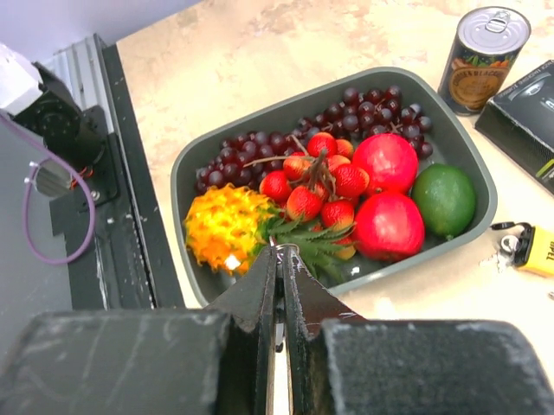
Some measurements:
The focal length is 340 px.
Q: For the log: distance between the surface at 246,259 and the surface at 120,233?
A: ~9.3 in
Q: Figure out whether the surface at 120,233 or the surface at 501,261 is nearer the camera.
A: the surface at 501,261
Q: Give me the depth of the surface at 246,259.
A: ~14.5 in
